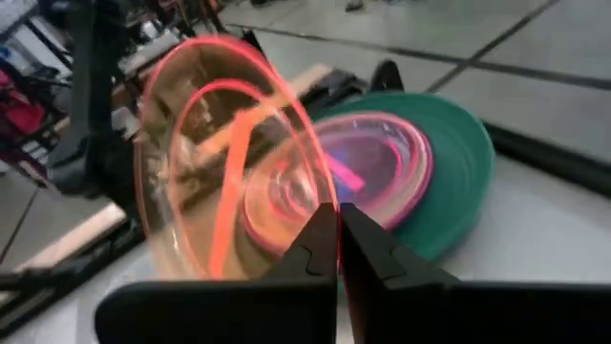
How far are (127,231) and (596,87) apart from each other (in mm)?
1843

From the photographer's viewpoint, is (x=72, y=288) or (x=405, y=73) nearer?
(x=72, y=288)

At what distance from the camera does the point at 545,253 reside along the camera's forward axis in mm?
217

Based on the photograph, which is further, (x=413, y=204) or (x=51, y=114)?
(x=51, y=114)

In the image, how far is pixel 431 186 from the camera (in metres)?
0.266

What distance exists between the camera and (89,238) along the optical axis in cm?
50.5

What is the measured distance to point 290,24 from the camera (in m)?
4.073

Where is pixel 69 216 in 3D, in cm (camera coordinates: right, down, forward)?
(-187.3, 34.7, 244.9)

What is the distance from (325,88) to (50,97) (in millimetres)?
1662

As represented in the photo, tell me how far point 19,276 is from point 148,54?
4.668 feet

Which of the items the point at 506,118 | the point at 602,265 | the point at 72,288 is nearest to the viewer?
the point at 602,265

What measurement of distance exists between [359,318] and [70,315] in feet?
1.566

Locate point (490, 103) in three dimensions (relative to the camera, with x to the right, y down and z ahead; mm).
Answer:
(940, -349, 1551)

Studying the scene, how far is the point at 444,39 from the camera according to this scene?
2185 millimetres

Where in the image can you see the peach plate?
(206, 163)

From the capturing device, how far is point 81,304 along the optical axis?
0.406m

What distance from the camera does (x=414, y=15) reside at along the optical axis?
2.683 meters

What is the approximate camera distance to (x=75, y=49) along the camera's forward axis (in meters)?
0.415
